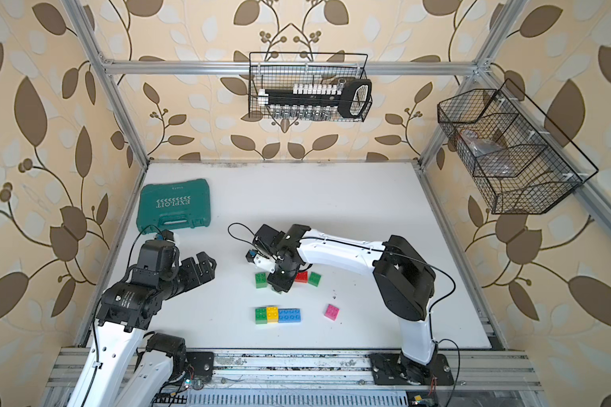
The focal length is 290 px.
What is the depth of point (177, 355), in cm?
66.7
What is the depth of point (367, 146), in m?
1.20
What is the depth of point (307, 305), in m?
0.86
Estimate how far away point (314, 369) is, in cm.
76.5
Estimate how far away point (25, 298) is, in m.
0.67
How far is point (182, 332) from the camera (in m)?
0.85
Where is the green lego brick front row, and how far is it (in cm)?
(260, 314), 81.4 cm
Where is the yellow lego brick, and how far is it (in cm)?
(272, 312), 81.6 cm
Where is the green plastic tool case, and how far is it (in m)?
(186, 204), 1.032 m
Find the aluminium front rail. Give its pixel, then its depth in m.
(232, 370), 0.771 m
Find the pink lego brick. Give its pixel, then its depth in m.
(331, 312), 0.830 m
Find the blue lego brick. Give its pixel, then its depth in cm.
(284, 315), 83.0 cm
